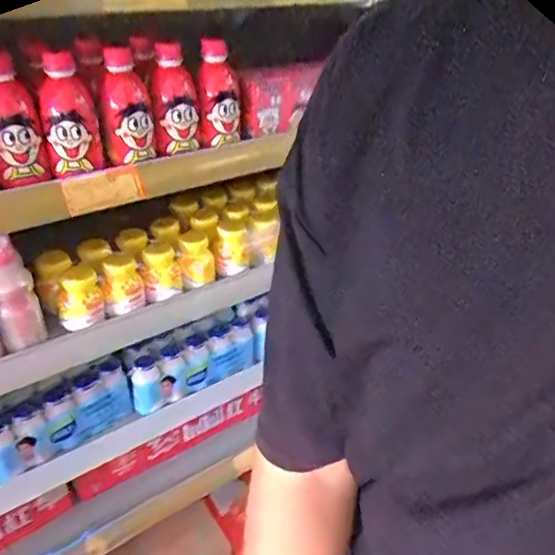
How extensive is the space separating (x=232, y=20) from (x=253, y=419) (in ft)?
2.416

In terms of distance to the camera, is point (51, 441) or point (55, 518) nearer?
point (51, 441)

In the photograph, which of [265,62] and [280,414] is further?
[265,62]

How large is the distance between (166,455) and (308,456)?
708 millimetres

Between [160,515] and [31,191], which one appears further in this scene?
[160,515]

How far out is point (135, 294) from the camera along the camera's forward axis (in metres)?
0.750

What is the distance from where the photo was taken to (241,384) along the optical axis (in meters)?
0.943

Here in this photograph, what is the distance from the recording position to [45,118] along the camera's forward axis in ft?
1.997

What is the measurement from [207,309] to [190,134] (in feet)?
0.867

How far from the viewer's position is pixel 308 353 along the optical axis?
346mm

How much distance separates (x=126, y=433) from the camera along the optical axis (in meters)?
0.836

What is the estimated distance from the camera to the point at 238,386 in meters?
0.940

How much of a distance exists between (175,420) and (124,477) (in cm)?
17.7

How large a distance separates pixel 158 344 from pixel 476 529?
2.224 feet

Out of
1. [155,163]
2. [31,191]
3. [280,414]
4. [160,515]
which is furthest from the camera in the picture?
[160,515]

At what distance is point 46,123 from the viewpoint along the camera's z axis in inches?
24.07

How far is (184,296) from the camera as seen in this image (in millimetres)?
797

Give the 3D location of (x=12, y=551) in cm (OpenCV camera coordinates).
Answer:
(-41.6, 43.0, 85.8)

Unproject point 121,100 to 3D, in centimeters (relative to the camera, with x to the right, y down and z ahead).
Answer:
(-18.0, -20.4, 63.5)

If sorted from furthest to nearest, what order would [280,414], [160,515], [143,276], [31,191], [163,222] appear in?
[160,515] > [163,222] > [143,276] > [31,191] > [280,414]

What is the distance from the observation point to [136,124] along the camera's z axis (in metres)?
0.647

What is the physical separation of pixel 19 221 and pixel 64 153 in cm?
9.2

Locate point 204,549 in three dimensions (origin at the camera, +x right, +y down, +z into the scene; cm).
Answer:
(-13.5, 50.2, 100.8)
